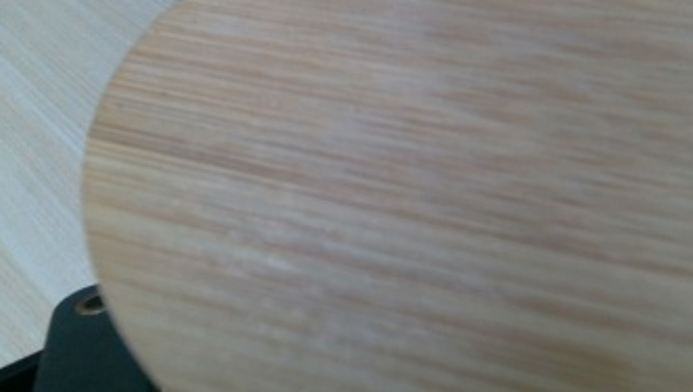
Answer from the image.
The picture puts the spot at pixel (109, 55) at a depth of 18.9 cm.
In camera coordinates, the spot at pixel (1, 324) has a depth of 13.1 cm.
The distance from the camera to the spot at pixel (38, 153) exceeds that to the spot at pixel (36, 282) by 2.6 cm.
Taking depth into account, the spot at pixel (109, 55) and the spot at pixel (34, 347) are 11.8 cm apart.
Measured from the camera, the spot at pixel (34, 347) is 12.6 cm away.
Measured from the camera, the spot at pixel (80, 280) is 13.6 cm away.
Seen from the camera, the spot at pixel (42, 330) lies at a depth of 12.9 cm.
